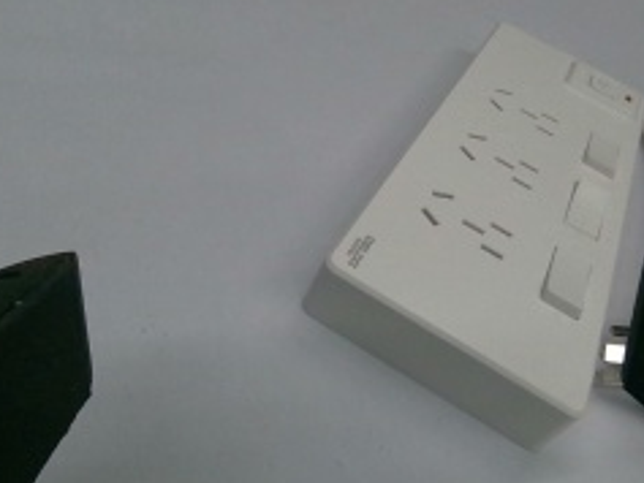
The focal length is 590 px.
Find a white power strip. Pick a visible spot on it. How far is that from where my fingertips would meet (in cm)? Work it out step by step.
Where the fingertips would meet: at (371, 305), depth ≈ 11.2 cm
White power strip: at (463, 283), depth ≈ 18.3 cm
Ahead = object depth - fingertip depth = 18.3 - 11.2 = 7.1 cm
Right of the fingertips ≈ 3.5 cm
Down from the fingertips ≈ -0.3 cm
Total distance = √(ahead² + right² + down²) = √(7.1² + 3.5² + (-0.3)²) = 7.9 cm
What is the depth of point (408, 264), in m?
0.181
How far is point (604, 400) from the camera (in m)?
0.201
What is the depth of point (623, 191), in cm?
23.9
